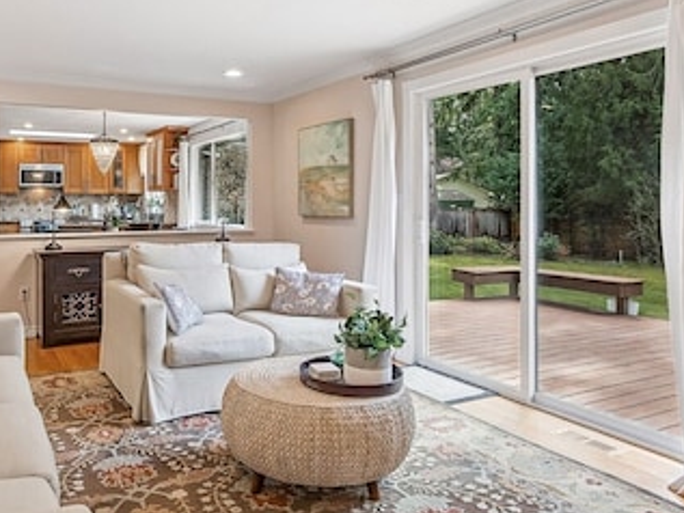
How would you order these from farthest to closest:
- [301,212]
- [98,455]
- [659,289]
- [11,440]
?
[301,212] → [659,289] → [98,455] → [11,440]

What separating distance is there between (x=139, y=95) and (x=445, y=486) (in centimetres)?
423

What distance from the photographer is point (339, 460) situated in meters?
2.30

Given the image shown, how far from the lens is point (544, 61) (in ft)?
11.3

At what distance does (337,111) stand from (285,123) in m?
0.88

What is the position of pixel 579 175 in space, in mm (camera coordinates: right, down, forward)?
(1305, -477, 3444)

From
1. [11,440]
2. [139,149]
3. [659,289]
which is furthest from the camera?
[139,149]

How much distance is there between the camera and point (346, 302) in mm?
3880

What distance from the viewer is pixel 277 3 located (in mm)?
3144

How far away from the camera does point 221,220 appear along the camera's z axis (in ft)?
22.7

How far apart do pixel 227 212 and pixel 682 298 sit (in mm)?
4904

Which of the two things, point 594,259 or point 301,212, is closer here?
point 594,259

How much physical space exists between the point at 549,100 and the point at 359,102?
5.29ft

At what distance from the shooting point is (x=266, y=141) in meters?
5.81

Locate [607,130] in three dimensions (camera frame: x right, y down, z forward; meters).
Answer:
(1.41, -0.71, 3.32)

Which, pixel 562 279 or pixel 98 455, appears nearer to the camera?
pixel 98 455

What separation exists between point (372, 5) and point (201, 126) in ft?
13.7

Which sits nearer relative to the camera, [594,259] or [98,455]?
[98,455]

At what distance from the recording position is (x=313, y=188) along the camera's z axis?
17.1 feet

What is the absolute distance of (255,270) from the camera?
4076 mm

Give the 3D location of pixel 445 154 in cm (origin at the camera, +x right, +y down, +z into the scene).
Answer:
(71, -76, 423)

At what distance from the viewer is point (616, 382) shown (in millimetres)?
3563

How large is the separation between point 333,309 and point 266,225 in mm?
2264
